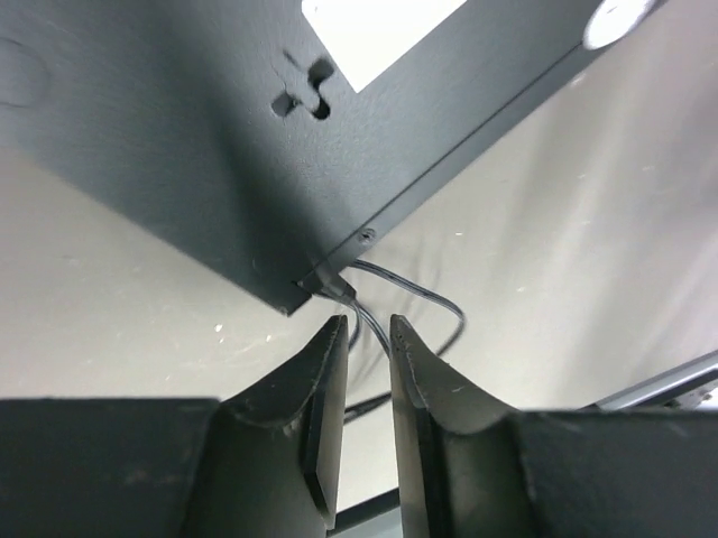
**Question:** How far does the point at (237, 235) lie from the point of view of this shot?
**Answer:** 0.110 m

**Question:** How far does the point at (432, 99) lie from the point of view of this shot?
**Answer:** 0.107 m

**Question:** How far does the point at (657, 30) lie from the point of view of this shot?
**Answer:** 0.153 m

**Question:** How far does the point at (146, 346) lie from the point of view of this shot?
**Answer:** 0.153 m

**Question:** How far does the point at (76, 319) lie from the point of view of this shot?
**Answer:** 0.136 m

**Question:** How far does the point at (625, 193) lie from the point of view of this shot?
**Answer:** 0.208 m

